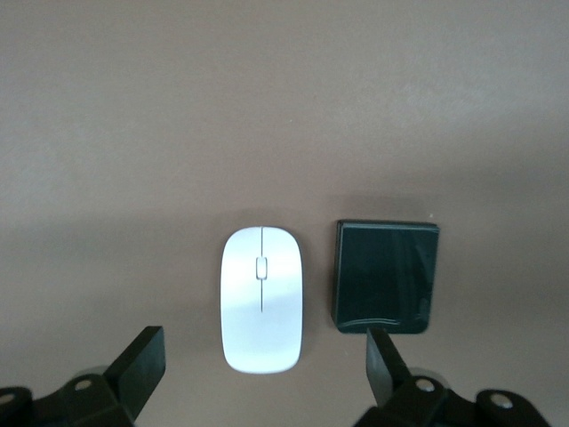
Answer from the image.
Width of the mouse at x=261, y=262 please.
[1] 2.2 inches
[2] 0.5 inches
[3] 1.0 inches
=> 1
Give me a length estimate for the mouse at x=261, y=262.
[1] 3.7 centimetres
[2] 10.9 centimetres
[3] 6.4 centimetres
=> 2
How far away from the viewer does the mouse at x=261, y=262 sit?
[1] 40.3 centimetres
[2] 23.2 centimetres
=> 2
